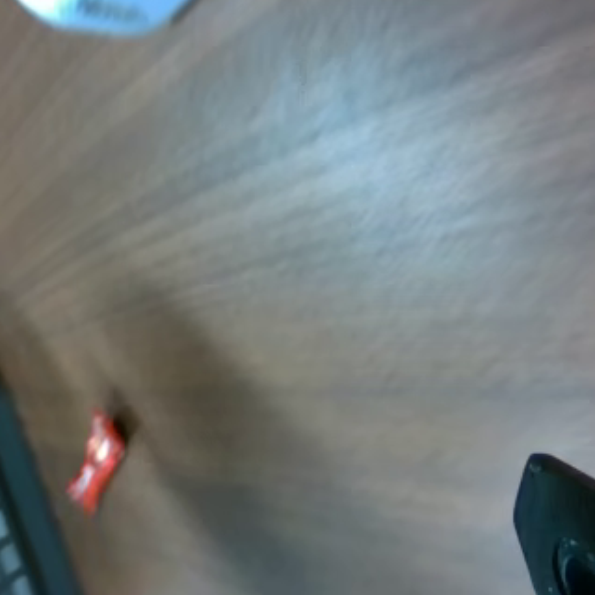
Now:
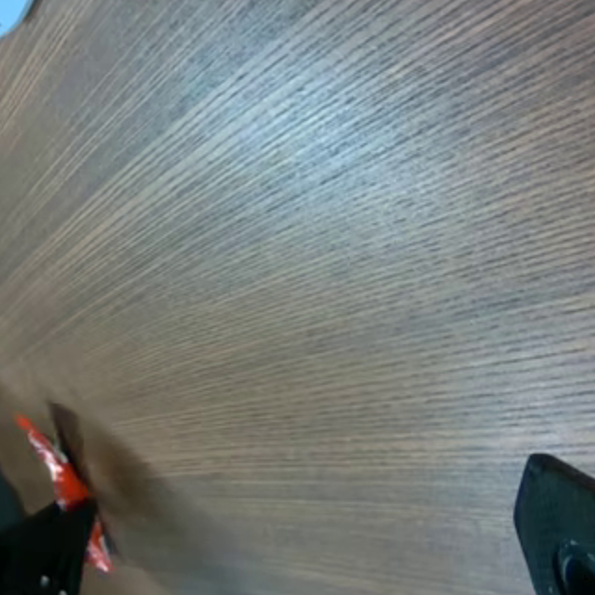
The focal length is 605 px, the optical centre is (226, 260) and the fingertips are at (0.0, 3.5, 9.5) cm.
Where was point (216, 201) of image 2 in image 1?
[326, 232]
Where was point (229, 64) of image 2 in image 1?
[374, 109]
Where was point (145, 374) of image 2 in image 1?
[207, 377]
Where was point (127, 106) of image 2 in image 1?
[257, 122]
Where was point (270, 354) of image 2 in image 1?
[343, 387]
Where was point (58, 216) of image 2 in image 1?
[155, 207]
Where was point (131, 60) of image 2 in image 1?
[272, 79]
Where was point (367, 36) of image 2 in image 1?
[528, 118]
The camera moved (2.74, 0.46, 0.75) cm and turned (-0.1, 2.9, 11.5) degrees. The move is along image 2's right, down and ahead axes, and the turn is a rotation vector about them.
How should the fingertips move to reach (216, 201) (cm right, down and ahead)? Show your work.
Match in image 1: (326, 232)
Lens distortion: small
Corrected for the turn = (326, 232) rotated by (0.1, -2.9, -11.5) degrees = (287, 215)
Disparity in x = 287 − 216 = 71 px
Pixels from centre = 287 − 226 = 61 px
Depth = (focal length × move right − pixels from centre × move ahead) ÷ disparity = (605 × 2.74 − 61 × 0.75) ÷ 71 = (1657.7 − 45.75) ÷ 71 = 1611.95 ÷ 71 = 22.7 cm
Right of the camera = (x − centre x) × depth ÷ focal length = (216 − 226) × 22.7 ÷ 605 = -0.4 cm
Down from the camera = (y − centre y) × depth ÷ focal length = (201 − 260) × 22.7 ÷ 605 = -2.2 cm
Offset = (right, down, depth) − fingertips = (-0.4, -2.2, 22.7) − (0.0, 3.5, 9.5) = (-0.4, -5.7, 13.2) cm
Between the fingers? no
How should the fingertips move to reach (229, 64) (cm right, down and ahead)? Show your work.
Match in image 1: (374, 109)
Lens distortion: small
Corrected for the turn = (374, 109) rotated by (0.1, -2.9, -11.5) degrees = (309, 86)
Disparity in x = 309 − 229 = 80 px
Pixels from centre = 309 − 226 = 83 px
Depth = (focal length × move right − pixels from centre × move ahead) ÷ disparity = (605 × 2.74 − 83 × 0.75) ÷ 80 = (1657.7 − 62.25) ÷ 80 = 1595.45 ÷ 80 = 19.9 cm
Right of the camera = (x − centre x) × depth ÷ focal length = (229 − 226) × 19.9 ÷ 605 = 0.1 cm
Down from the camera = (y − centre y) × depth ÷ focal length = (64 − 260) × 19.9 ÷ 605 = -6.4 cm
Offset = (right, down, depth) − fingertips = (0.1, -6.4, 19.9) − (0.0, 3.5, 9.5) = (0.1, -9.9, 10.4) cm
Between the fingers? no
